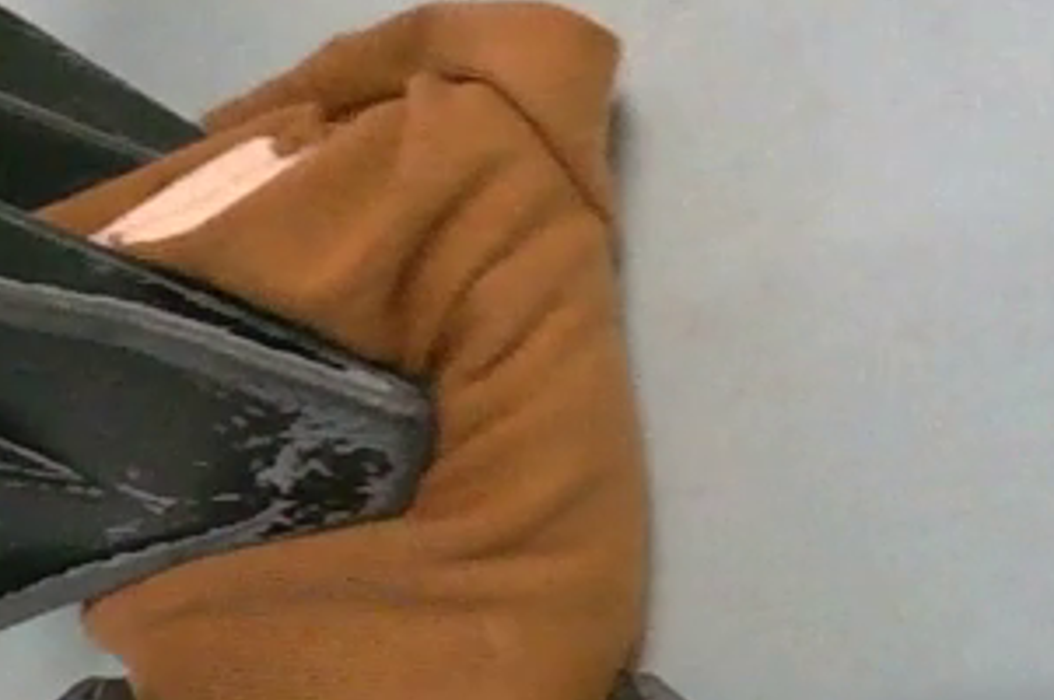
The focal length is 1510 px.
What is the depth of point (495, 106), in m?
0.132
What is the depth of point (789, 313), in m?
0.132
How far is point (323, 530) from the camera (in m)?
0.139
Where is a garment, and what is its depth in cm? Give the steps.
Pixel: (379, 663)
Opposite edges: (120, 657), (638, 624)
Apparent span = √((638 - 120)² + (657 - 624)²) = 519 px
True span ≈ 5.1 cm
Distance from the camera = focal length · true span / apparent span = 1510 · 5.1 / 519 = 14.8 cm
